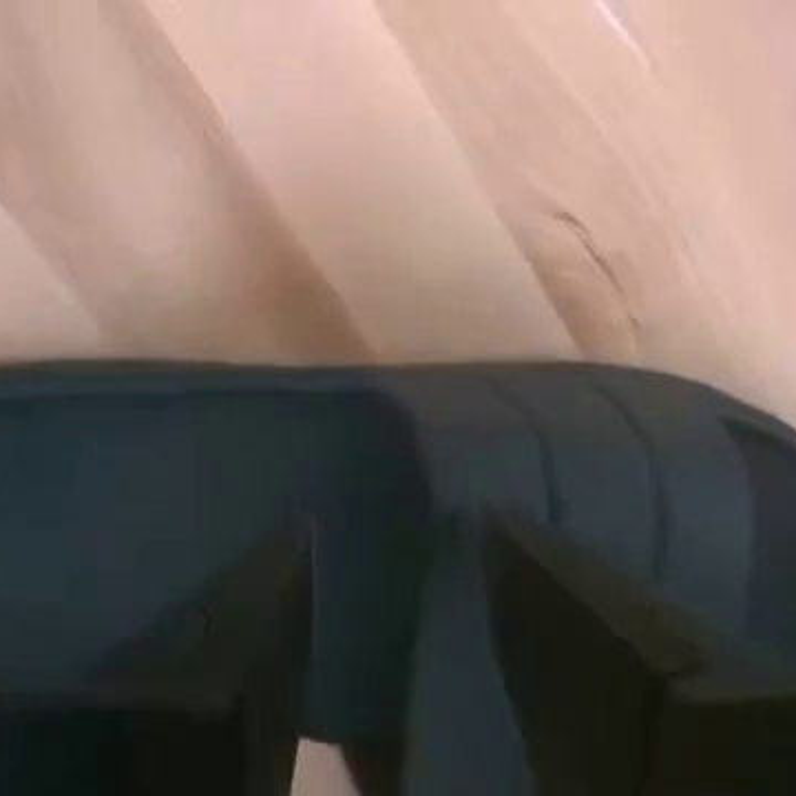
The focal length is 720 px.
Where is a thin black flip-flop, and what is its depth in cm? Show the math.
Location: (43, 494)
Edges: (351, 370), (351, 737)
Size in pixels = 737 − 370 = 367 px
Real size ≈ 8.9 cm
Distance from the camera = focal length × real size / size in pixels = 720 × 8.9 / 367 = 17.5 cm
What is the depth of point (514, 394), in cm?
15.2
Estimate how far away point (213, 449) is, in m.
0.164
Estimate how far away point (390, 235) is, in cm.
16.3
